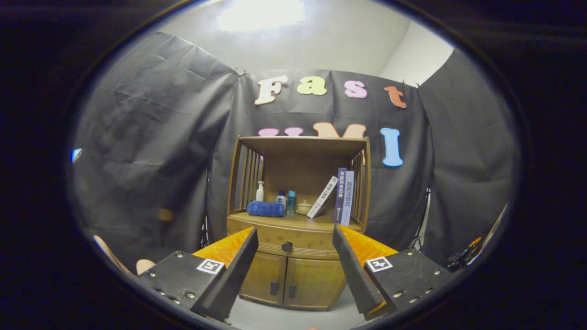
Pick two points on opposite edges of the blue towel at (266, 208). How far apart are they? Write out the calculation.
Real size ~ 16.9 cm
Edge pixels: (246, 207), (284, 210)
Apparent size = sqrt((284 - 246)**2 + (210 - 207)**2) = 38 px
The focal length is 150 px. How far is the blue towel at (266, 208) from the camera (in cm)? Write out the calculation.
Distance from the camera = focal length * real size / apparent size = 150 * 16.9 / 38 = 66.7 cm
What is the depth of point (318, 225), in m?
0.557
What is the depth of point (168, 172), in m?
0.579
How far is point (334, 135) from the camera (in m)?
0.942
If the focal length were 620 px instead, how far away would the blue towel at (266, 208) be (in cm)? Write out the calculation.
Distance from the camera = focal length * real size / apparent size = 620 * 16.9 / 38 = 275.7 cm
